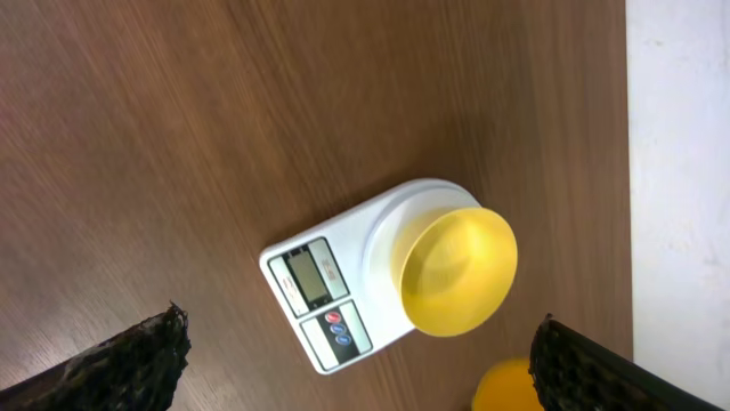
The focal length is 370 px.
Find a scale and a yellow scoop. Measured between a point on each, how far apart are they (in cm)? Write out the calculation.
Scale: at (325, 268), depth ≈ 34.0 cm
Yellow scoop: at (454, 252), depth ≈ 36.6 cm
Offset across the image ≈ 12.5 cm
Depth offset = 36.6 − 34.0 = 2.6 cm
Straight-line distance = √(offset across the image² + depth offset²) = √(12.5² + 2.6²) = 12.8 cm
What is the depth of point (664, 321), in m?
0.555
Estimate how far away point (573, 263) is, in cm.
50.8
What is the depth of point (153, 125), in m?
0.277
